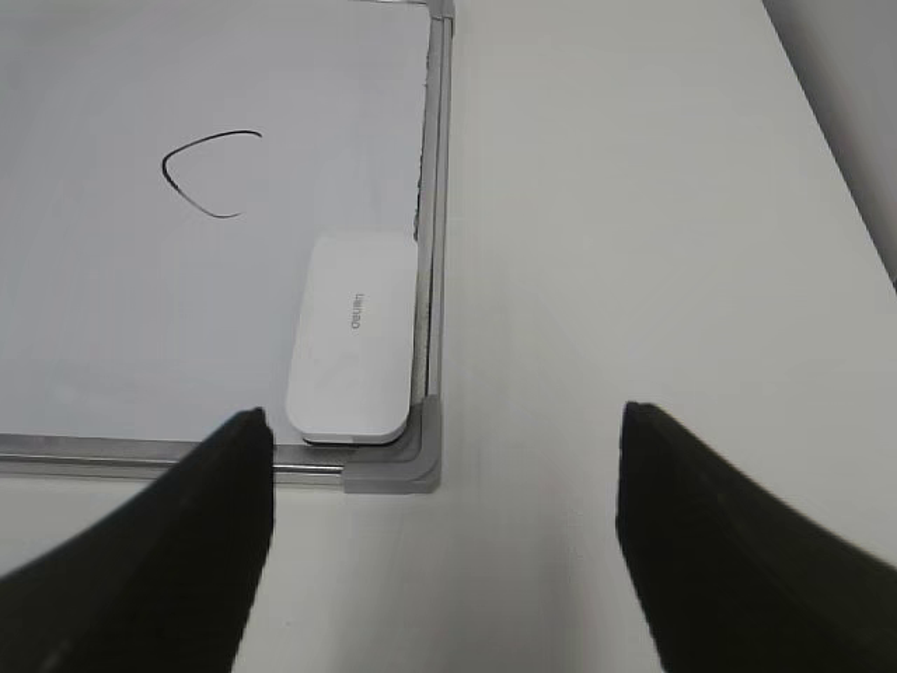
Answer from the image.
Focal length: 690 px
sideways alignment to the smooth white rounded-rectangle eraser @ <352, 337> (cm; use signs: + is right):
-4.5
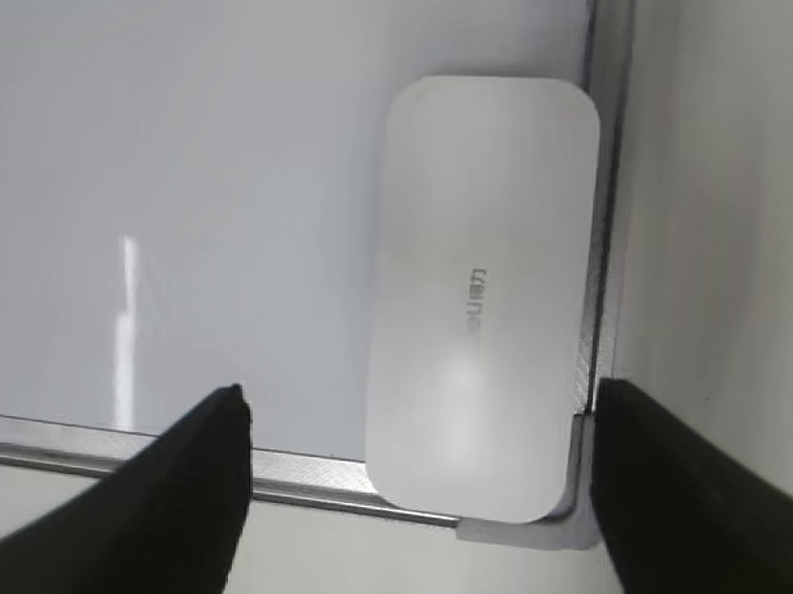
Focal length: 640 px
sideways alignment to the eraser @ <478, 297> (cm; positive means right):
2.0
